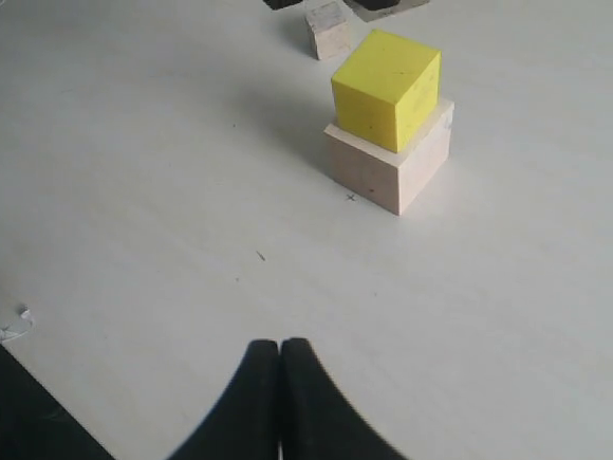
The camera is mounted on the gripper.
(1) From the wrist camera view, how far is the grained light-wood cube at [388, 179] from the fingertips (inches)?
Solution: about 14.0 in
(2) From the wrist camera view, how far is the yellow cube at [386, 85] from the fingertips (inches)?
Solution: about 12.5 in
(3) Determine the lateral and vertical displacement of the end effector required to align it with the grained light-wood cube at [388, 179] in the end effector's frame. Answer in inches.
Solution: 4.0 in right / 1.6 in down
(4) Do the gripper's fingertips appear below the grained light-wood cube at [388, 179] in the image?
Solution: yes
